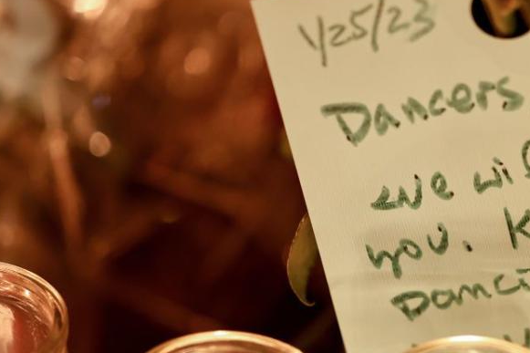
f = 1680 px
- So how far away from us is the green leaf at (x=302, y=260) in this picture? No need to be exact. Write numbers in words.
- fifty-eight centimetres
